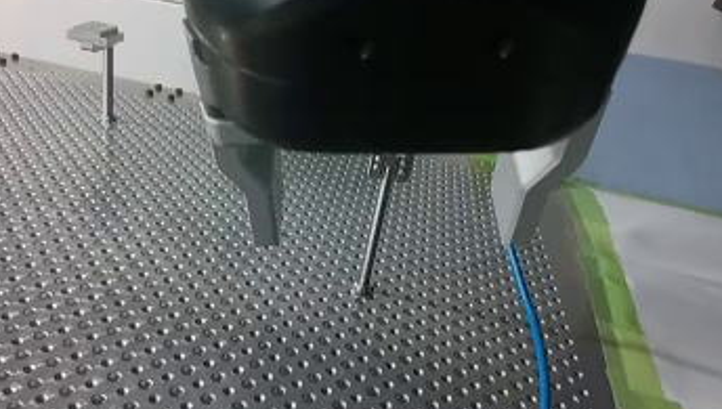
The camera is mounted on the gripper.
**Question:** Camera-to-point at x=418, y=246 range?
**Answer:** about 24.2 inches

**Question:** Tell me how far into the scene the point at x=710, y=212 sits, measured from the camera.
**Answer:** about 34.2 inches

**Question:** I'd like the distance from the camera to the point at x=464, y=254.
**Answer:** about 24.3 inches

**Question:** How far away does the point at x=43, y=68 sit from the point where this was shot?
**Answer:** about 34.3 inches

